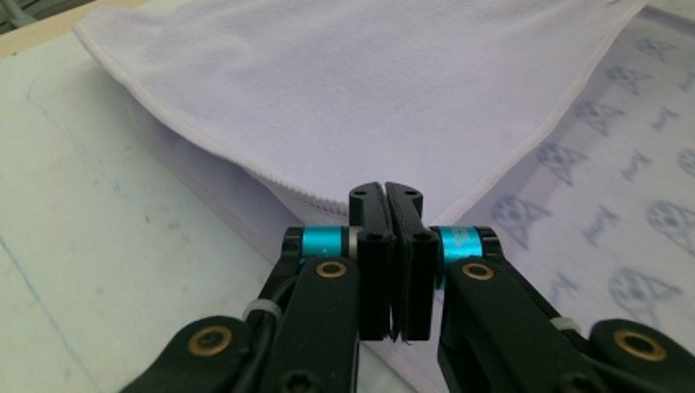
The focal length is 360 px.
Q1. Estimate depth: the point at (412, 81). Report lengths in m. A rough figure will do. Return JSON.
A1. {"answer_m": 0.24}

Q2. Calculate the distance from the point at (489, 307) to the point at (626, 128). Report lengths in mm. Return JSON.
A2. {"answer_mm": 230}

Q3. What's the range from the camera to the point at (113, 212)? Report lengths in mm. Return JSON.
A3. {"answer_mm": 181}

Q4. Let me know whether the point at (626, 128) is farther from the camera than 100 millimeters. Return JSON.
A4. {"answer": true}

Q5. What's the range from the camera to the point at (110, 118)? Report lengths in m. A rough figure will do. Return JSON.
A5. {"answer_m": 0.22}

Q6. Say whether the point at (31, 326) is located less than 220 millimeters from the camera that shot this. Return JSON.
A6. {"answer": true}

